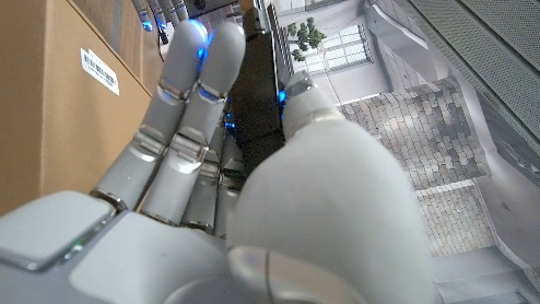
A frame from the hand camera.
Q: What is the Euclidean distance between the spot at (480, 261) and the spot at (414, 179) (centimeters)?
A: About 18 centimeters apart.
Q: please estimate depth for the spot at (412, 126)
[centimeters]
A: The camera is 69 centimeters from the spot at (412, 126).
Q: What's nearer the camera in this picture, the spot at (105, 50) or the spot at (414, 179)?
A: The nearer one is the spot at (105, 50).
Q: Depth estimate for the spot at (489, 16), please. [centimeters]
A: Roughly 146 centimeters.
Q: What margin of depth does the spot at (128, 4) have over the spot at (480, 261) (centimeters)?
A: The spot at (128, 4) sits 8 centimeters further back.
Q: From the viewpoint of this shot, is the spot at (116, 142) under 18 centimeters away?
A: no
